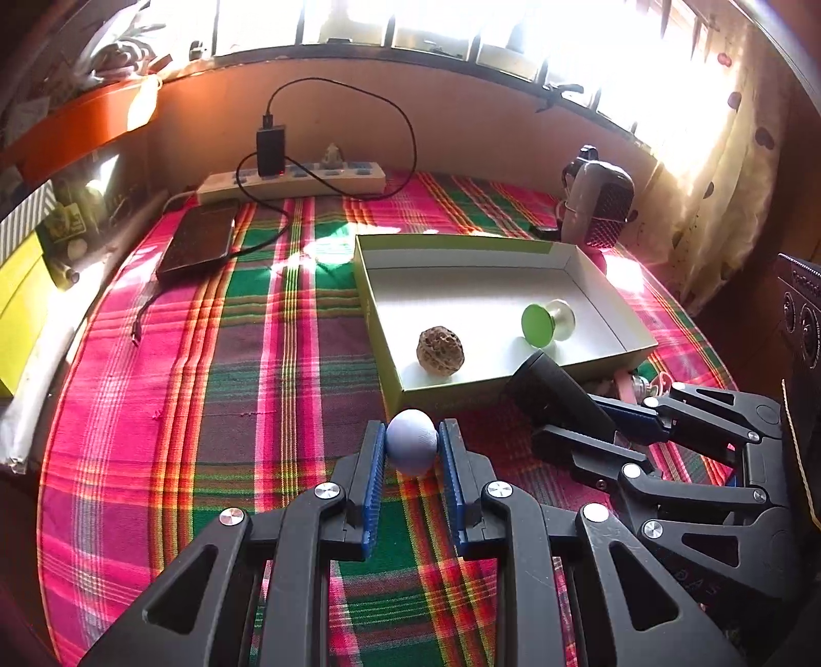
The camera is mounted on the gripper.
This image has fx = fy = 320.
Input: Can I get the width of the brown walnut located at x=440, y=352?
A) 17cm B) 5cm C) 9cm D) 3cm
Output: D
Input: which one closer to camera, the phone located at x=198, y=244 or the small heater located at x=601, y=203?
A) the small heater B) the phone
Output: B
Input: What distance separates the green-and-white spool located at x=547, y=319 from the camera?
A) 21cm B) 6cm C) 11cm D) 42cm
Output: A
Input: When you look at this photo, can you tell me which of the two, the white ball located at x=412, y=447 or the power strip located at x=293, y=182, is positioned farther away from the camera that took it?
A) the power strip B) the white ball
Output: A
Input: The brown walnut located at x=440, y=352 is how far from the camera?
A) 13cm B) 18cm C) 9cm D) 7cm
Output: B
